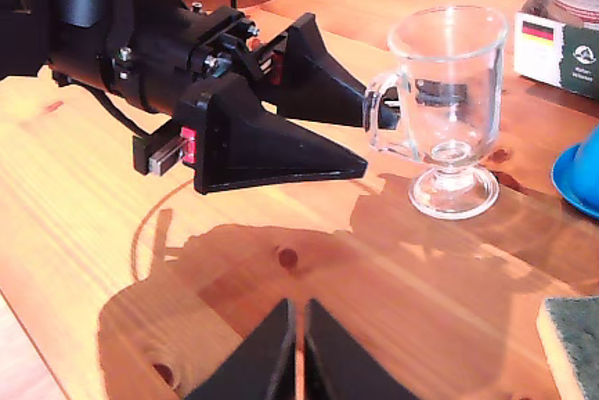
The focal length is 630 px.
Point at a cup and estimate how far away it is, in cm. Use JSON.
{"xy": [447, 79], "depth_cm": 33.0}
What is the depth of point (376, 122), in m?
0.356
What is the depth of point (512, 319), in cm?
32.9
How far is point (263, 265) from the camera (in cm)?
40.2
